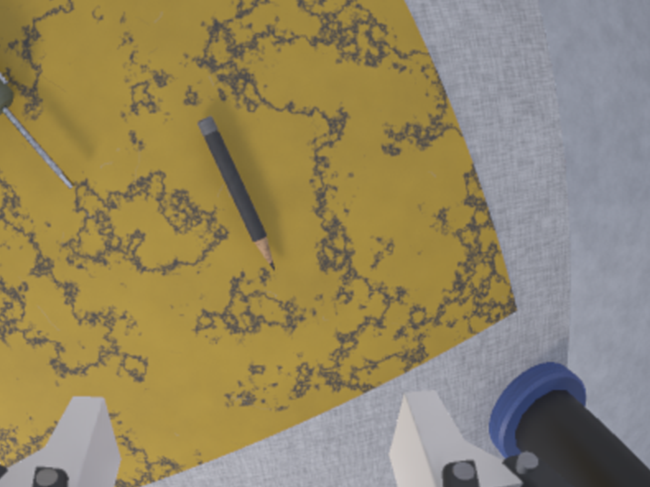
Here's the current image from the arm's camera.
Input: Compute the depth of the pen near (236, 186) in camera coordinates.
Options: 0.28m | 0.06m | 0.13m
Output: 0.28m
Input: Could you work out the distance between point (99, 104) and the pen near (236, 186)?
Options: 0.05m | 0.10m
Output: 0.10m
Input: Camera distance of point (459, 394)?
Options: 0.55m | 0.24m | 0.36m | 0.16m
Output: 0.36m
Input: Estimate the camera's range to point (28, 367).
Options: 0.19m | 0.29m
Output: 0.29m
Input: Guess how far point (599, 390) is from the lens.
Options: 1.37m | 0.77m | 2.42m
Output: 1.37m
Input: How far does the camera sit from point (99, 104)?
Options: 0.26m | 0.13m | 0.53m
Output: 0.26m
